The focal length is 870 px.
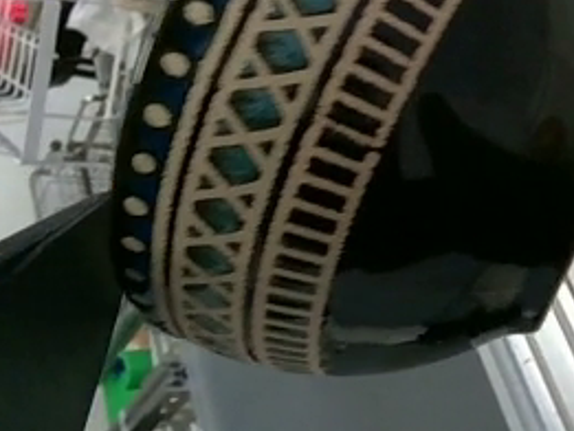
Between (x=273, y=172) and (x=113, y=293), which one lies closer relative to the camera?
(x=273, y=172)

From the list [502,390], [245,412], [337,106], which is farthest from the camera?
[245,412]

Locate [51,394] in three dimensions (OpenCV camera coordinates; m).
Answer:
(-0.031, 0.024, 0.125)

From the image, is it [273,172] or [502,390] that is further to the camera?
[502,390]

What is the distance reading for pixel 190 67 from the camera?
113mm

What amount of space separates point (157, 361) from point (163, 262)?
0.91 metres

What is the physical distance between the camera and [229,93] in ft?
0.37

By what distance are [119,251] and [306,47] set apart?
4.4 centimetres

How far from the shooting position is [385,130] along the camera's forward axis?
110mm

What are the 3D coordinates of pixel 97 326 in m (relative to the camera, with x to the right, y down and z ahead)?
(-0.029, 0.017, 0.141)

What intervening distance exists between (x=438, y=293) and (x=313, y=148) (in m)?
0.03

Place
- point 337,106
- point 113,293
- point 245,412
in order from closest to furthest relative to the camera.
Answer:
point 337,106, point 113,293, point 245,412

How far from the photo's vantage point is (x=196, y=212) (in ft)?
0.39

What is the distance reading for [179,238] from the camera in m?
0.12

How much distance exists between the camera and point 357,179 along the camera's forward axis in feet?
0.37

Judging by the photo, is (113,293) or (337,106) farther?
(113,293)

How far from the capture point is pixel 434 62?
109 mm

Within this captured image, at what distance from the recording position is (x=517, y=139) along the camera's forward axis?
0.12 m

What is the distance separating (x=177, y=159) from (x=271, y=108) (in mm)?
15

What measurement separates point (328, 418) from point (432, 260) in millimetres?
633

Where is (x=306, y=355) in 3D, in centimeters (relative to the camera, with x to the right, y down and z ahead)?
(0.3, 2.0, 13.2)

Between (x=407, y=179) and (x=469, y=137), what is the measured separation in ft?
0.03

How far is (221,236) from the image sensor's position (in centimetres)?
12.0
